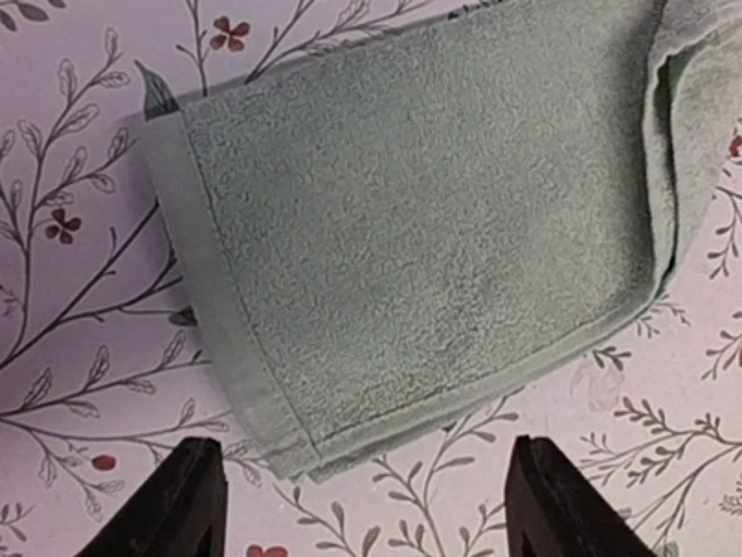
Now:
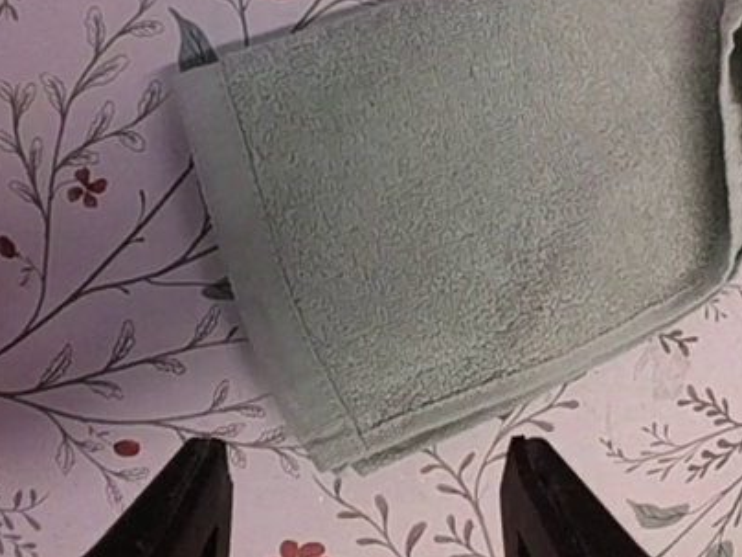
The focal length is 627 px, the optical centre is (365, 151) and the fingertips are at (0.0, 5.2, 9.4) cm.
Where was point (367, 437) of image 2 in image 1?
[320, 447]
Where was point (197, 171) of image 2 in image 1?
[162, 211]
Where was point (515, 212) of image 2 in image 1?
[451, 242]
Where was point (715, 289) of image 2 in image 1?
[643, 307]
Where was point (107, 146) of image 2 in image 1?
[80, 187]
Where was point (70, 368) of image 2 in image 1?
[51, 390]
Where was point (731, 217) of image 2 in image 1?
[655, 240]
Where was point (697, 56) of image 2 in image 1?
[624, 92]
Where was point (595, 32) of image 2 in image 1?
[526, 74]
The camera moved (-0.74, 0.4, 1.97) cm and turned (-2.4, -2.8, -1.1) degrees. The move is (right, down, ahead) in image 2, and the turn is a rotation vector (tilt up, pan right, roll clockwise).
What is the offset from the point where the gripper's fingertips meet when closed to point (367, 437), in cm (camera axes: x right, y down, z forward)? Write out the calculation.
Same point in image 1: (320, 447)
Lens distortion: too large to triangulate
Estimated depth ~ 17.4 cm
Right of the camera ~ 0.1 cm
Down from the camera ~ 8.5 cm
Offset = (right, down, depth) - fingertips = (0.1, 8.5, 17.4) - (0.0, 5.2, 9.4) = (0.1, 3.3, 8.0) cm
Between the fingers? no
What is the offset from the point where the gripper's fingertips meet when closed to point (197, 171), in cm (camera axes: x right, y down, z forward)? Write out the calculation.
Same point in image 1: (162, 211)
Lens distortion: small
Corrected for the turn = (162, 211) rotated by (2.4, 2.8, 1.1) degrees = (195, 180)
Shift in y = 180 - 171 = 9 px, too small to triangulate
Estimated depth ~ 17.9 cm
Right of the camera = (x - centre x) * depth / focal length = (197 - 365) * 17.9 / 627 = -4.8 cm
Down from the camera = (y - centre y) * depth / focal length = (171 - 151) * 17.9 / 627 = 0.6 cm
Offset = (right, down, depth) - fingertips = (-4.8, 0.6, 17.9) - (0.0, 5.2, 9.4) = (-4.8, -4.6, 8.5) cm
Between the fingers? no
